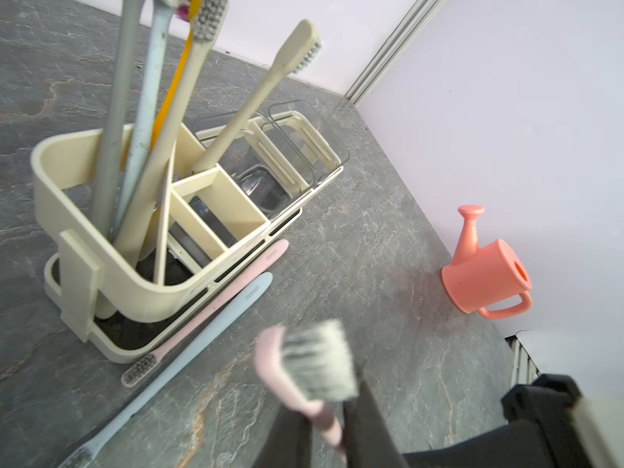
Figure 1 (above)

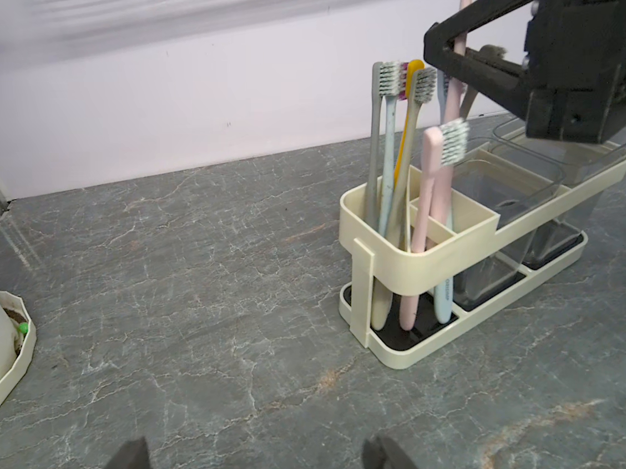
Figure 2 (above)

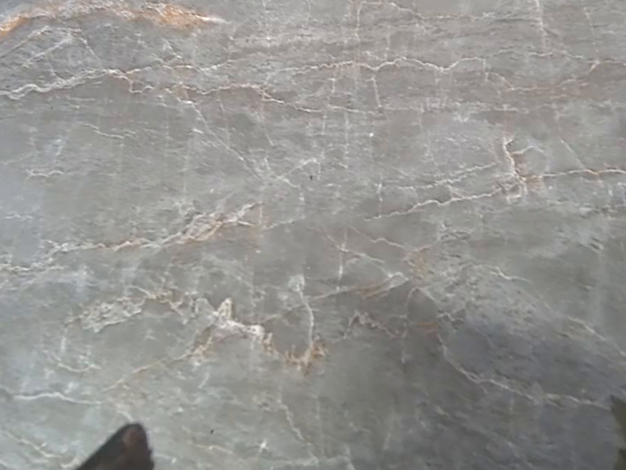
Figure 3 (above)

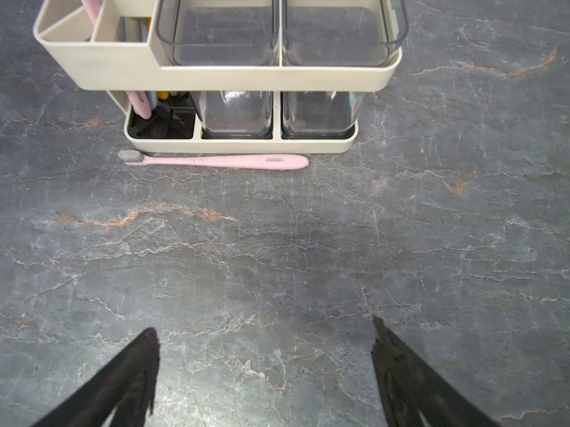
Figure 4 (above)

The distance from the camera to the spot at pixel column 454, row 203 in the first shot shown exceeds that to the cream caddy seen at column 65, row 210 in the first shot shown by 537mm.
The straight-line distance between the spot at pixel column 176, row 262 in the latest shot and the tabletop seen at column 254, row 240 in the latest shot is 72mm.
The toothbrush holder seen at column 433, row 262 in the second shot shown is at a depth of 252mm.
